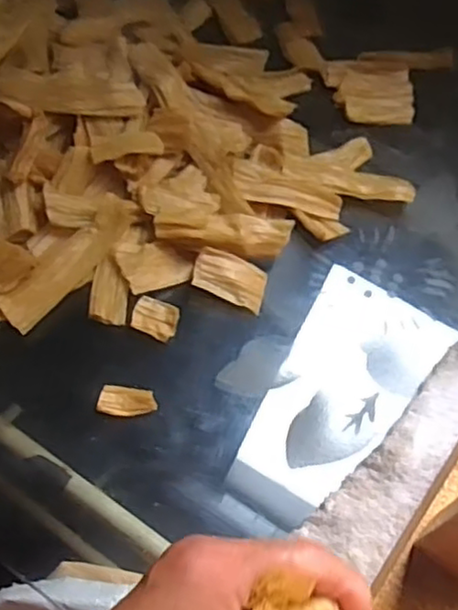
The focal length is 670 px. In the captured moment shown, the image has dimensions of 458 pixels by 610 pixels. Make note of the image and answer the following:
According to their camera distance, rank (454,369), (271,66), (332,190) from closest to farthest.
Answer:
(454,369) < (332,190) < (271,66)

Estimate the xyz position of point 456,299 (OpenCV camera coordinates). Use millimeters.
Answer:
(126, 0, 413)

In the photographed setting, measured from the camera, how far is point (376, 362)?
38.3 cm

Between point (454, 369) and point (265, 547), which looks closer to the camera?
point (265, 547)

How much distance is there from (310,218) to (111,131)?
129 mm

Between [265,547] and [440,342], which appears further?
[440,342]

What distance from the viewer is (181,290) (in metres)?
0.39

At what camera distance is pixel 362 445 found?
0.36 meters

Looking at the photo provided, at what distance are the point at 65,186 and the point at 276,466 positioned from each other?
20.0cm

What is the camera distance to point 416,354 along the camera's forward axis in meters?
0.39

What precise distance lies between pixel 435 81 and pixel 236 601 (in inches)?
15.17

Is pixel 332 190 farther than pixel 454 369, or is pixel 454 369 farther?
pixel 332 190

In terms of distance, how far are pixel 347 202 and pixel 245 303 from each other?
0.10 meters

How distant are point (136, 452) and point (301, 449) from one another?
0.283ft

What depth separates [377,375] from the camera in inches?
14.93

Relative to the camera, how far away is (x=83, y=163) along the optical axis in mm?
399

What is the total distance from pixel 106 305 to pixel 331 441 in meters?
0.14

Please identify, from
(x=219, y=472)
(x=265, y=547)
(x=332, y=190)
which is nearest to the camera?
(x=265, y=547)

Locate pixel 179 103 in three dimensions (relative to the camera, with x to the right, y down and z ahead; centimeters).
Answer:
(-3.2, -11.7, 42.4)

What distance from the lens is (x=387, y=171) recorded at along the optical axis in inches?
18.07

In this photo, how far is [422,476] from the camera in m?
0.35

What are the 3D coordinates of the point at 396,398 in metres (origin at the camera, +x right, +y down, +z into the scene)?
(0.087, 0.052, 0.373)

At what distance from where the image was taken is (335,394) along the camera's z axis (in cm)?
37.0
